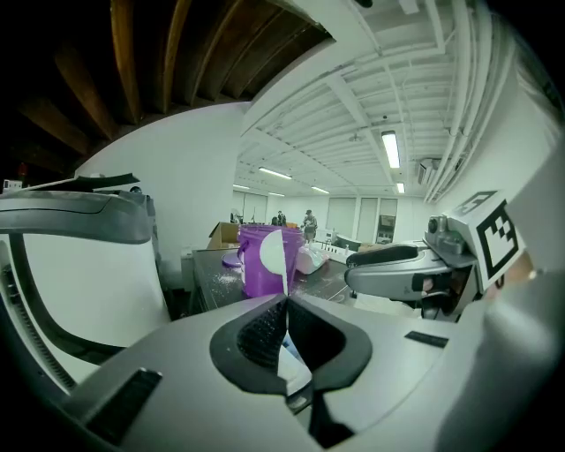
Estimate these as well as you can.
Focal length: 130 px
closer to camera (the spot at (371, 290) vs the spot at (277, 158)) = spot at (371, 290)
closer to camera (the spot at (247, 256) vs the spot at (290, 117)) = spot at (247, 256)
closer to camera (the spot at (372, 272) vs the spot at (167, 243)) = spot at (372, 272)
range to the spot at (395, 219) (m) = 3.944
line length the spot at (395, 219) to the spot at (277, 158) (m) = 4.463
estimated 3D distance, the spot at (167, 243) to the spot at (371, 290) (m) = 1.657
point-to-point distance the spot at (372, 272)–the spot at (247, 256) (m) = 0.240
